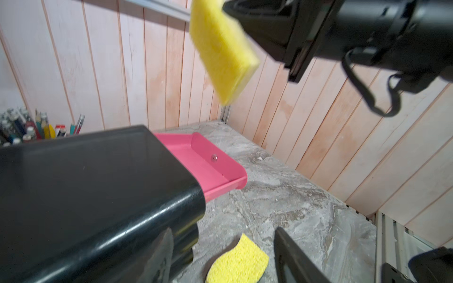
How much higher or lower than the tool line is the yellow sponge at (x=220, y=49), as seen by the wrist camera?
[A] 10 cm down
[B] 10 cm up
B

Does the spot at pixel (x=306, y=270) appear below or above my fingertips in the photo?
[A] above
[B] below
B

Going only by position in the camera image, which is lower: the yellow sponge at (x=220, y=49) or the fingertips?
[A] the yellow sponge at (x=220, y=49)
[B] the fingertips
B

